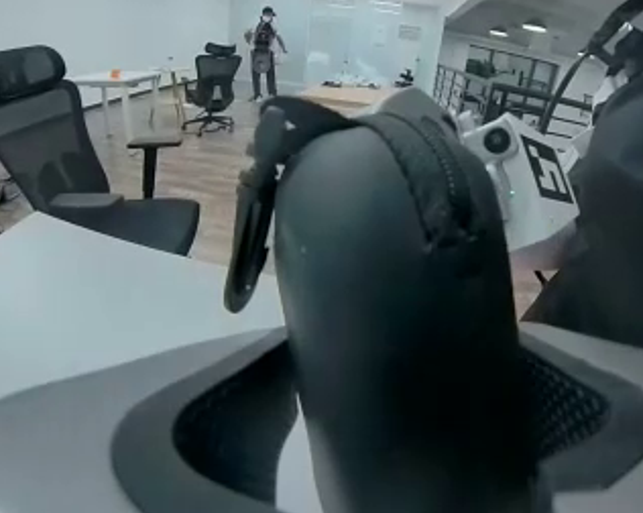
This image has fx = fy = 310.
How far would I have to move to get from the case at (405,340) to pixel (247,408) in a straight line (centimetres)? A rough figure will do.
6 cm
Is the case at (405,340) more than 5 cm from where the picture was taken? Answer yes or no.
yes
In this picture, how far from the camera is pixel (469,279) (centimetres)? A rough figure will do.
8 cm
Depth estimate for pixel (420,324), please. (in centimetres) A rough figure will do.
8 cm
Is pixel (477,231) located more distant from the camera compared to pixel (247,408)? Answer yes or no.
no
Need depth of pixel (481,239) from the camera. (in centimetres) A rough figure will do.
8 cm
